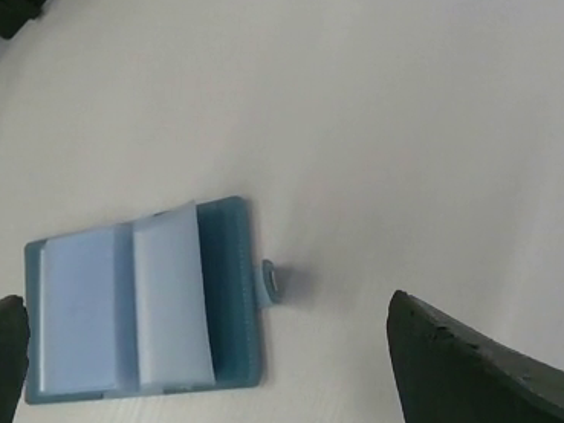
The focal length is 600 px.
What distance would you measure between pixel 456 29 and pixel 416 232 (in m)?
0.11

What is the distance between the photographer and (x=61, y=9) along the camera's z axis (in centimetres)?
42.4

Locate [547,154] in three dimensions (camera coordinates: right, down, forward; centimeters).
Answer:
(12.3, -2.6, 29.2)

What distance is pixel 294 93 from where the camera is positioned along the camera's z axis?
1.129 ft

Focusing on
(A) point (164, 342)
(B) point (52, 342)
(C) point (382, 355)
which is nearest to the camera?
(C) point (382, 355)

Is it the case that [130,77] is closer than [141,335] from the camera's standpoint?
No

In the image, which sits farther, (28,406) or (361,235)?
(28,406)

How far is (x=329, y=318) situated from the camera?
0.31m

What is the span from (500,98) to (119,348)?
241 mm

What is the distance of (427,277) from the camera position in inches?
11.67

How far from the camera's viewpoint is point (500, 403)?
0.309 ft

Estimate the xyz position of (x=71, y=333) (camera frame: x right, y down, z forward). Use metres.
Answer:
(-0.126, 0.073, 0.347)

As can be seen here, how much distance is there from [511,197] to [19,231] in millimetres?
302

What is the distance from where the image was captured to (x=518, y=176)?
294 millimetres

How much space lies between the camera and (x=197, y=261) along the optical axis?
33.0 cm

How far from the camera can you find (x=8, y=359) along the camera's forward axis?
0.13 meters

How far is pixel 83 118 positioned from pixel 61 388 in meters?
0.18

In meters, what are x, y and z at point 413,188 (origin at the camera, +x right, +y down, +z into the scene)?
(0.065, -0.011, 0.309)

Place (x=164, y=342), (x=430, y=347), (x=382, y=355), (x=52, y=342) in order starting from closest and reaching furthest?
(x=430, y=347), (x=382, y=355), (x=164, y=342), (x=52, y=342)

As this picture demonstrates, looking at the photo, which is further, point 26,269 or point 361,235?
point 26,269

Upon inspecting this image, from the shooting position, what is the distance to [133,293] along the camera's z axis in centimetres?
33.8

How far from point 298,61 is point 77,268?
18.0 cm

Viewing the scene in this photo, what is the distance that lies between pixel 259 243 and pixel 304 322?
0.165 feet
